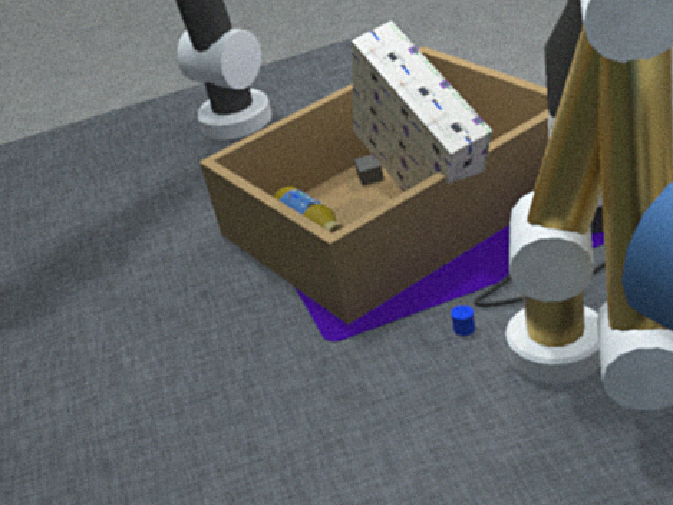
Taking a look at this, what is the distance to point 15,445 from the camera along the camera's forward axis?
1.11 meters

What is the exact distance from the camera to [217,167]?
1.30m

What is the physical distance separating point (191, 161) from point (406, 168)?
453 mm

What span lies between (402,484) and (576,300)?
0.26 metres

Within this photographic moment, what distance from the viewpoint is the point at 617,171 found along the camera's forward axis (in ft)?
2.83

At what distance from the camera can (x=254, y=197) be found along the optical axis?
1.23 meters

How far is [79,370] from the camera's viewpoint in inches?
47.26

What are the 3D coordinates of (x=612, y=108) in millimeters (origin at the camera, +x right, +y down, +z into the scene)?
(232, -121, 850)

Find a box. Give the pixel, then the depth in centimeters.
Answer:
[412, 112], 117.6 centimeters

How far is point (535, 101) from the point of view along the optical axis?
4.340 feet

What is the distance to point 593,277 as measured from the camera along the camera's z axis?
1174 millimetres

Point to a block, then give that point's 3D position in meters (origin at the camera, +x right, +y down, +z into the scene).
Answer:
(369, 170), at (0.046, -0.117, 1.412)

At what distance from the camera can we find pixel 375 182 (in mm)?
1426

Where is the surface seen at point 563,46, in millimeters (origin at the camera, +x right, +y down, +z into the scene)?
(251, -228, 1119)

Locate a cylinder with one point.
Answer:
[462, 320]
